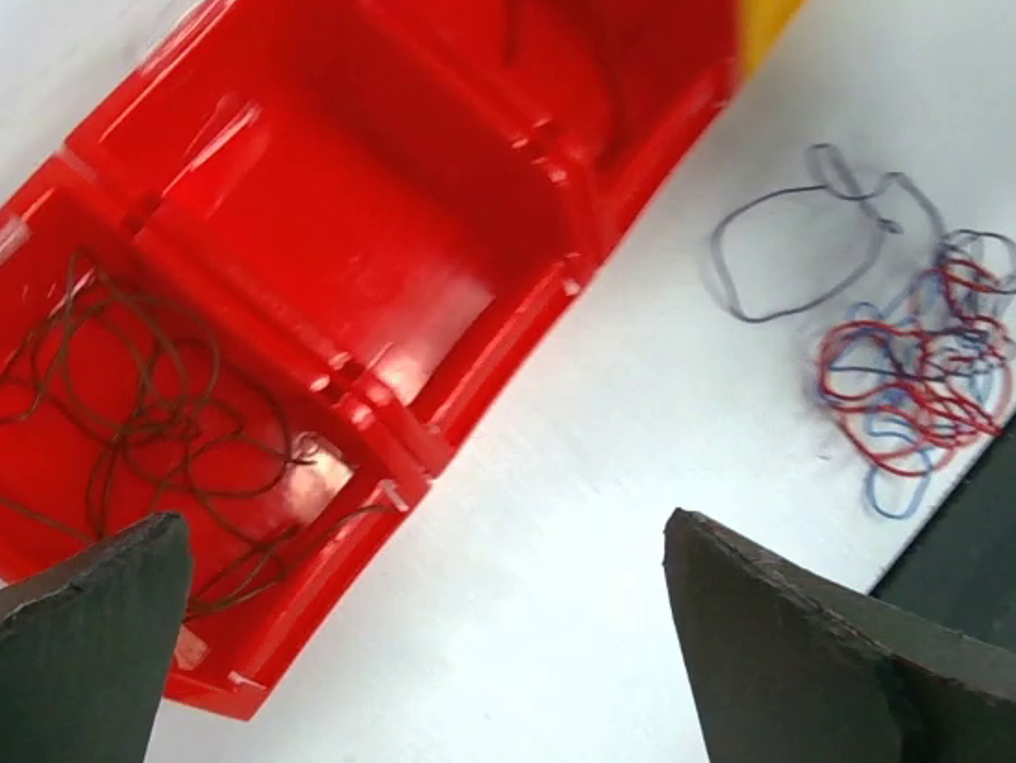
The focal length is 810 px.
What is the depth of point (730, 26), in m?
0.346
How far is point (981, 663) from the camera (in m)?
0.080
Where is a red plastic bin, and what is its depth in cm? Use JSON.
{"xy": [382, 202], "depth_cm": 36.8}
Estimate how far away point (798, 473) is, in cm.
40.6
